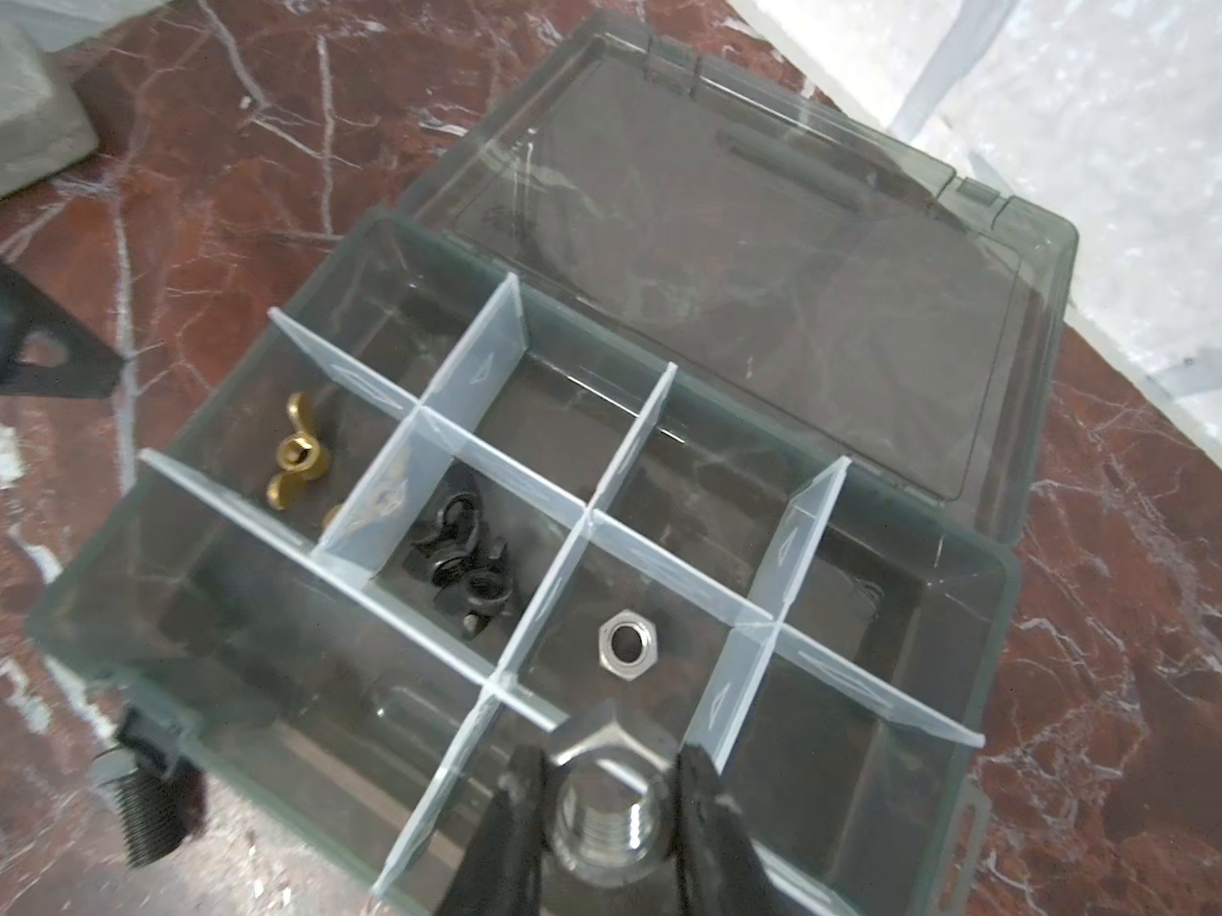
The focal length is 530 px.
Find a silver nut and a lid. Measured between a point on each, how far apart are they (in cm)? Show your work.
Silver nut: pixel (630, 636), depth ≈ 22.7 cm
Lid: pixel (765, 236), depth ≈ 29.1 cm
Offset across the image ≈ 20.3 cm
Depth offset = 29.1 - 22.7 = 6.4 cm
Straight-line distance = sqrt(offset across the image^2 + depth offset^2) = sqrt(20.3^2 + 6.4^2) = 21.3 cm
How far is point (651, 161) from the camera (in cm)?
30.4
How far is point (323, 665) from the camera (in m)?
0.220
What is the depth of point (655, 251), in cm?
28.6
